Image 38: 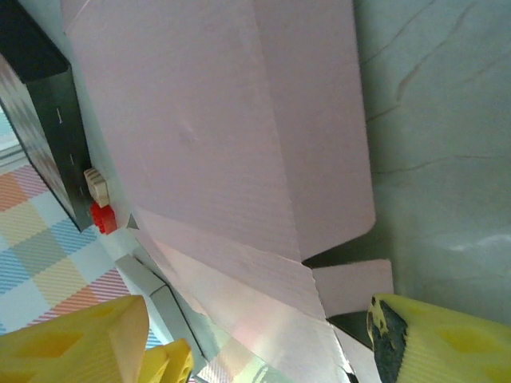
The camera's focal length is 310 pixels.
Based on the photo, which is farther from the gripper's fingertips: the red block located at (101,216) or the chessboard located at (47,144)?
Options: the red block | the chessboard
the red block

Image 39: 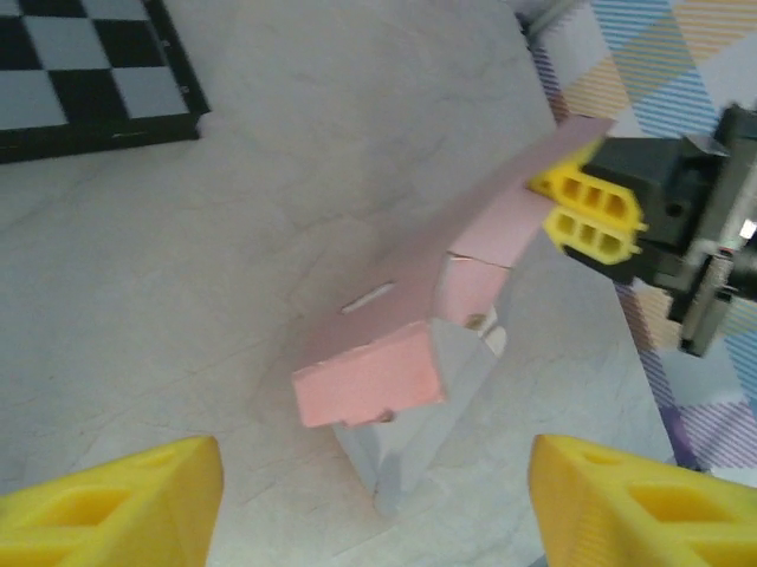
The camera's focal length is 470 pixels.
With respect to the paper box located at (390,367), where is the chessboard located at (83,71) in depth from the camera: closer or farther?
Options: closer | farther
farther

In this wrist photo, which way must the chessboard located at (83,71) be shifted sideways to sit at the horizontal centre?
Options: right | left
right

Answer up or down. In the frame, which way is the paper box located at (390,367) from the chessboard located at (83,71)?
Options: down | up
down

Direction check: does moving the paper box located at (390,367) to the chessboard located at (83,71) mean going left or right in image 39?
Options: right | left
left

